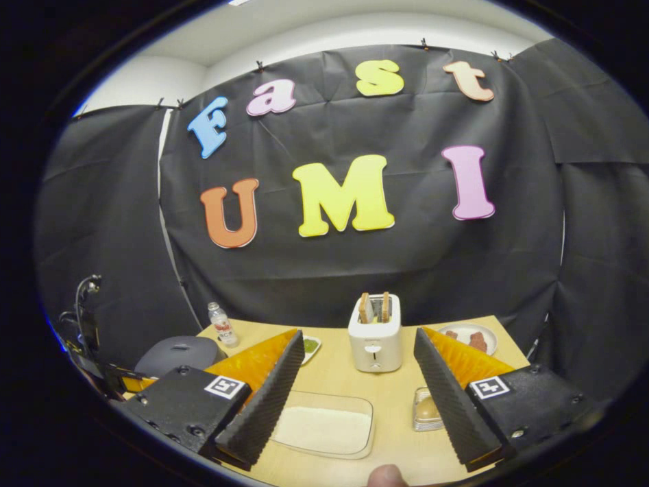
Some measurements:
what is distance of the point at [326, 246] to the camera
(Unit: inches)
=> 32.4 inches
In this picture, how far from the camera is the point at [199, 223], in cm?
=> 93.1 centimetres
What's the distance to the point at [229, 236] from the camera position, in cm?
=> 91.2 centimetres
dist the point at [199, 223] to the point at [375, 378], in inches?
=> 39.3 inches
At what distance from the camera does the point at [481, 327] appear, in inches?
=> 19.5 inches
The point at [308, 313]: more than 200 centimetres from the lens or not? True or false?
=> False
